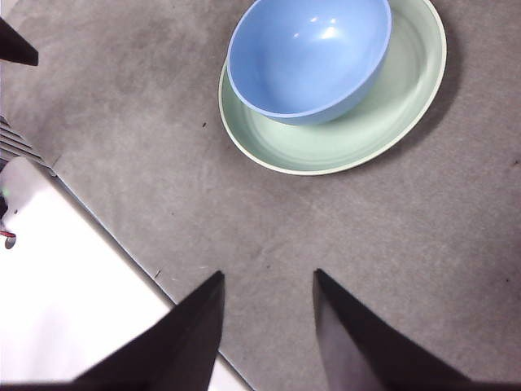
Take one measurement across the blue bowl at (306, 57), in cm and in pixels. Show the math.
Physical size ≈ 12.9 cm
Edges: (228, 62), (382, 62)
Size in the image = 382 − 228 = 154 px
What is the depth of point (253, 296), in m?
0.31
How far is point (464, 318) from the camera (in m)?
0.25
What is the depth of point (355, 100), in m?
0.29
